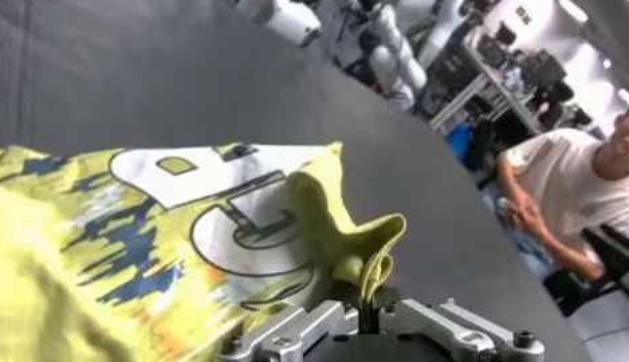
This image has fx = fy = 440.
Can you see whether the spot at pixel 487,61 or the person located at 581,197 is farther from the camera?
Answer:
The spot at pixel 487,61 sits farther back.
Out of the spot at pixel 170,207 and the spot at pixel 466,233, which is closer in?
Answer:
The spot at pixel 170,207 is nearer.
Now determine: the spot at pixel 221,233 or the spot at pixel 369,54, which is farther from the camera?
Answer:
The spot at pixel 369,54 is the more distant one.
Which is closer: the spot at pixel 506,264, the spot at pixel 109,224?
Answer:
The spot at pixel 109,224, by the look of it.
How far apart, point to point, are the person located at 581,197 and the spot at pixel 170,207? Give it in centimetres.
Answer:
It comes to 157.9 centimetres.
